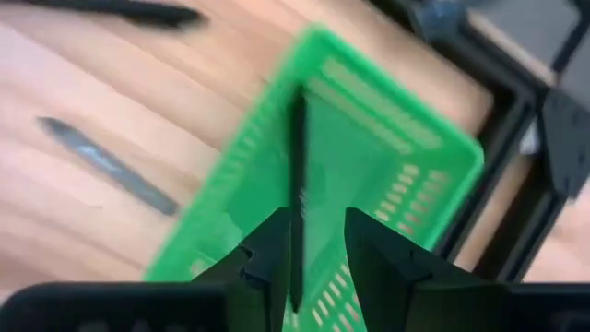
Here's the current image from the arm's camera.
**Question:** Is distance camera to pixel x=584, y=85 smaller than 0.44 metres? Answer yes or no.
**Answer:** yes

**Question:** What's the depth to pixel x=265, y=271 in metres?
**Answer:** about 0.062 metres

**Question:** Is pixel x=319, y=239 more than 0.48 metres from where the picture was taken? Answer yes or no.
**Answer:** no

